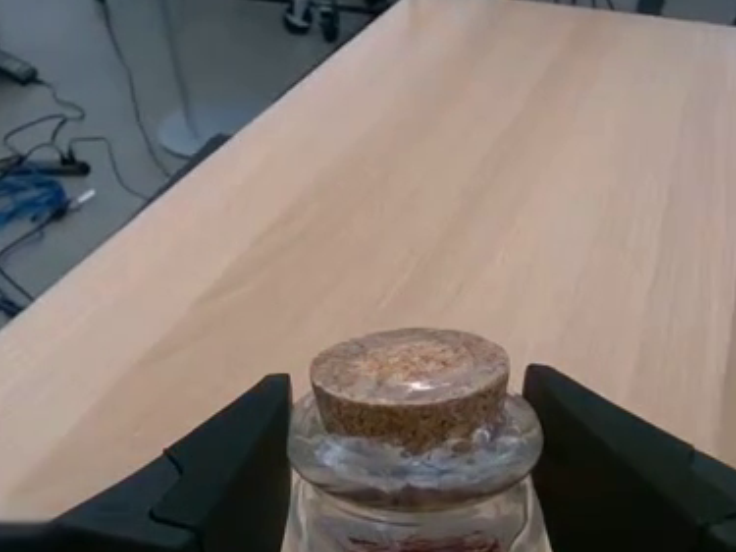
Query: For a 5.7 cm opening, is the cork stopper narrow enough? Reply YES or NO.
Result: YES
